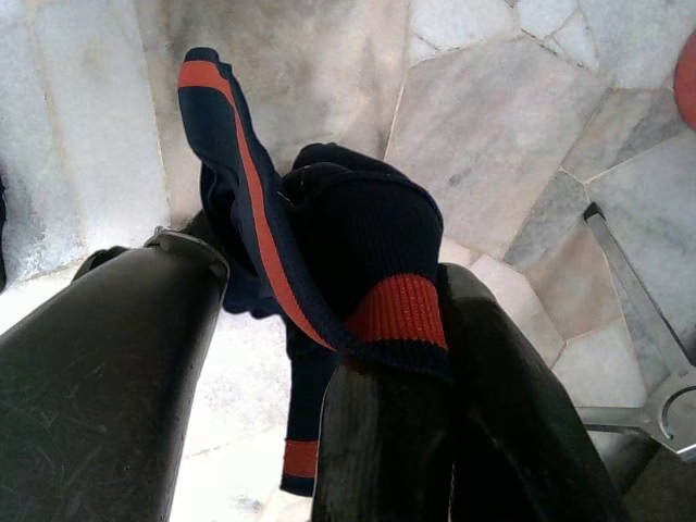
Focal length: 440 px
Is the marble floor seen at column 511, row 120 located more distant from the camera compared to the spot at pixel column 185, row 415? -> Yes
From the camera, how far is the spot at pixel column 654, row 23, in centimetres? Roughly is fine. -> Roughly 67 centimetres
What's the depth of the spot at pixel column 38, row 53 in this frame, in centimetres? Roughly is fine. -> Roughly 52 centimetres
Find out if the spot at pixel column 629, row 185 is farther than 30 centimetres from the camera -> Yes
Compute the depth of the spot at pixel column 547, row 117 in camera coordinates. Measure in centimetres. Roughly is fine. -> Roughly 67 centimetres
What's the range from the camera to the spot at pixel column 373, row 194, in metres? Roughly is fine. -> Roughly 0.09 metres
